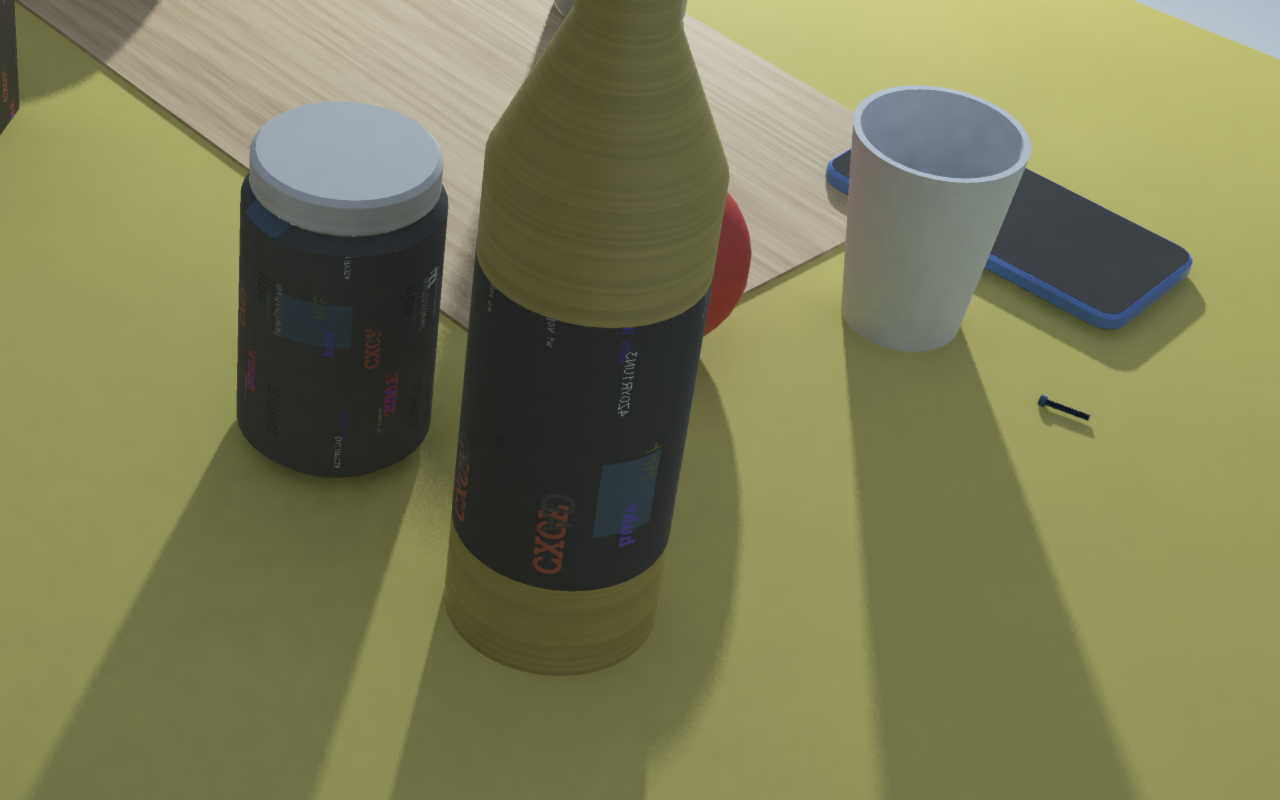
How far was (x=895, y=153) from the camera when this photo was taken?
997mm

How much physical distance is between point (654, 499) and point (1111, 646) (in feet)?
0.63

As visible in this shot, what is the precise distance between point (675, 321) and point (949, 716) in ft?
0.62

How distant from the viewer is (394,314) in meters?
0.84

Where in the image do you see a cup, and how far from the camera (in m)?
(924, 217), 0.944 m

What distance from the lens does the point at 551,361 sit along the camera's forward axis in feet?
2.43

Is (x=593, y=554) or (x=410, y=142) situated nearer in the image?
(x=593, y=554)

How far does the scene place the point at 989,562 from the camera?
0.90 metres

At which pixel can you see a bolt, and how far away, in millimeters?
(1062, 408), 972 millimeters

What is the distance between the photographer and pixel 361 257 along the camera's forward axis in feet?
2.70

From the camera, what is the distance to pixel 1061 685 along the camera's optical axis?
2.783ft

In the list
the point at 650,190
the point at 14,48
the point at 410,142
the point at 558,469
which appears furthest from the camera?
the point at 14,48

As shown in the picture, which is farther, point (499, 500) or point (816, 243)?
point (816, 243)

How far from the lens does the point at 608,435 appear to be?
2.484 ft

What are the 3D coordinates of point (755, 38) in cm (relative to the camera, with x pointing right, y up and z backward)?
(5.7, 18.0, -118.8)

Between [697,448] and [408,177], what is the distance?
0.568 ft

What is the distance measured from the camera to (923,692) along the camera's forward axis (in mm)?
837

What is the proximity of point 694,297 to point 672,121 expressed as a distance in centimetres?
6.3

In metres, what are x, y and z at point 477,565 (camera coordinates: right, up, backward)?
(-0.055, -0.056, -0.806)
